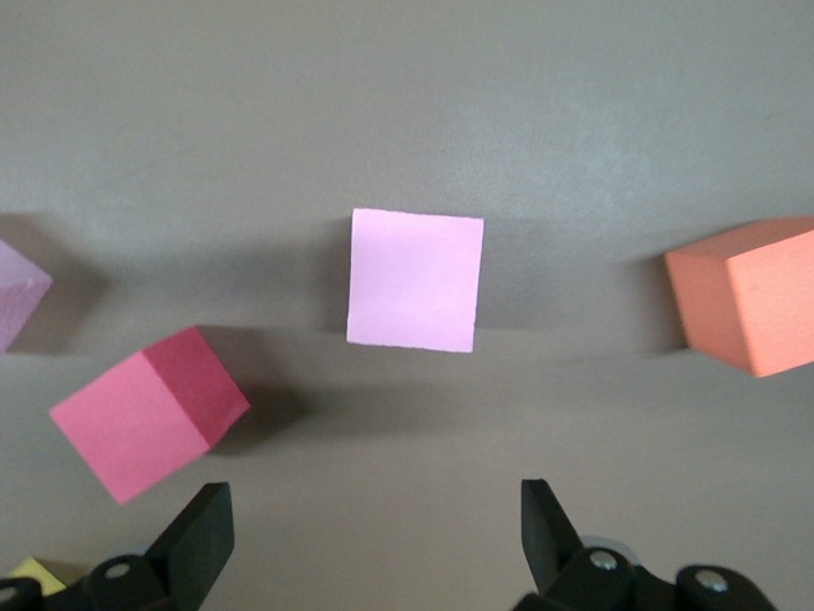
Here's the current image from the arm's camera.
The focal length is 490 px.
Q1. Where is the orange block @ column 744, row 294 relative to my fingertips, in my own frame (inches)?
A1. 6.4 inches right, then 2.3 inches up, then 2.5 inches forward

Q2. Could you work out how far sideways the hand needs to shift to line up with the red block @ column 146, row 411 (inches)?
A2. 4.6 inches left

Q3. Distance the end effector must still advance to draw even with the red block @ column 146, row 411 (inches)?
A3. about 3.1 inches

